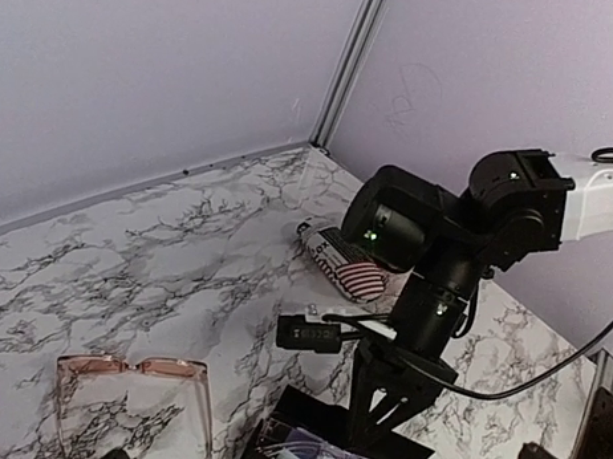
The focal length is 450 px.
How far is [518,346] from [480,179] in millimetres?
410

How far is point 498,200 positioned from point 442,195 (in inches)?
2.17

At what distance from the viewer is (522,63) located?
0.667 meters

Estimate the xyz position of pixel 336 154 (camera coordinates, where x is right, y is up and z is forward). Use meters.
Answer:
(0.066, 0.166, 0.984)

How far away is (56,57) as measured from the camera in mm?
452

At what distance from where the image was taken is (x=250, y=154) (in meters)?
0.850

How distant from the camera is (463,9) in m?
0.702

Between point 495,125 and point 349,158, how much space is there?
335 mm

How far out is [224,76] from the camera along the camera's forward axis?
0.677 metres

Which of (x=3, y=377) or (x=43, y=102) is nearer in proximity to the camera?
(x=3, y=377)

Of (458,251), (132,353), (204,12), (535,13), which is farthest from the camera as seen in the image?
(535,13)

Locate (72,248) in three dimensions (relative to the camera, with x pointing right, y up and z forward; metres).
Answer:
(-0.293, -0.022, 0.510)

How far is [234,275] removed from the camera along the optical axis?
1.865ft

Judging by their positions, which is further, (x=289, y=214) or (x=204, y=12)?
(x=289, y=214)

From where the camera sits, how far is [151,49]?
1.797 feet

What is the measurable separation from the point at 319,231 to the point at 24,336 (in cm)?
40.8

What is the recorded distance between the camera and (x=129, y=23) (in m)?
0.498

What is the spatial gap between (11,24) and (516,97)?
74.7 cm

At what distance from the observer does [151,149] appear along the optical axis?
2.170 ft

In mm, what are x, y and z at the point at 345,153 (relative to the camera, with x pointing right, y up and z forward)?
(85, 166, 967)

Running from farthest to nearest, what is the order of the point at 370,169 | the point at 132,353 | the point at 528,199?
the point at 370,169
the point at 132,353
the point at 528,199

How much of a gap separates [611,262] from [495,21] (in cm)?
46.1

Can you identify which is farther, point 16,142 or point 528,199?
point 16,142
